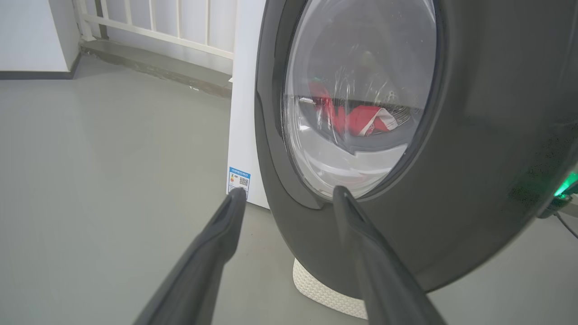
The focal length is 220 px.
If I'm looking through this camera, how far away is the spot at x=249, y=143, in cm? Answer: 58.2 cm
